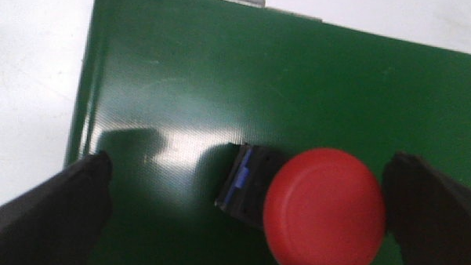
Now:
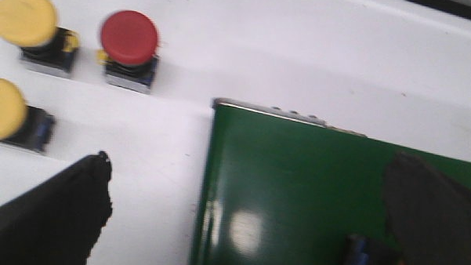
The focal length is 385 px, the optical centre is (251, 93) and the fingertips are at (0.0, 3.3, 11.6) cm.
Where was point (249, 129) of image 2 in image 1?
[148, 9]
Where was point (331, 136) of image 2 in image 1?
[269, 18]
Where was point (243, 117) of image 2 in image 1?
out of view
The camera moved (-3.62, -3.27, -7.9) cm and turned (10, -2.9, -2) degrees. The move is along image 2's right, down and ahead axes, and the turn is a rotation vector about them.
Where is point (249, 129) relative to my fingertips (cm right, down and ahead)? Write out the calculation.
Same point in image 1: (148, 9)
Lens distortion: small
Without the rotation = (148, 9) rotated by (-10, 2.9, 2) degrees = (172, 75)
Shift in x = 172 − 249 = -77 px
Pixels from centre = 172 − 251 = -79 px
Depth = (focal length × move right − pixels from centre × move ahead) ÷ shift = (385 × (-3.62) − (-79) × (-7.9)) ÷ (-77) = (-1393.7 − 624.1) ÷ (-77) = -2017.8 ÷ (-77) = 26.2 cm
Right of the camera = (x − centre x) × depth ÷ focal length = (249 − 251) × 26.2 ÷ 385 = -0.1 cm
Down from the camera = (y − centre y) × depth ÷ focal length = (129 − 93) × 26.2 ÷ 385 = 2.4 cm
Offset = (right, down, depth) − fingertips = (-0.1, 2.4, 26.2) − (0.0, 3.3, 11.6) = (-0.1, -0.9, 14.6) cm
Would the fingertips close on that exact spot? no
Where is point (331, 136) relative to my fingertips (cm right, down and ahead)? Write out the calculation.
Same point in image 1: (269, 18)
Lens distortion: small
Without the rotation = (269, 18) rotated by (-10, 2.9, 2) degrees = (290, 87)
Shift in y = 87 − 136 = -49 px
Pixels from centre = 87 − 93 = -6 px
Depth = (focal length × move down − pixels from centre × move ahead) ÷ shift = (385 × (-3.27) − (-6) × (-7.9)) ÷ (-49) = (-1258.95 − 47.4) ÷ (-49) = -1306.35 ÷ (-49) = 26.7 cm
Right of the camera = (x − centre x) × depth ÷ focal length = (331 − 251) × 26.7 ÷ 385 = 5.5 cm
Down from the camera = (y − centre y) × depth ÷ focal length = (136 − 93) × 26.7 ÷ 385 = 3.0 cm
Offset = (right, down, depth) − fingertips = (5.5, 3.0, 26.7) − (0.0, 3.3, 11.6) = (5.5, -0.3, 15.1) cm
Would the fingertips close on that exact spot? no
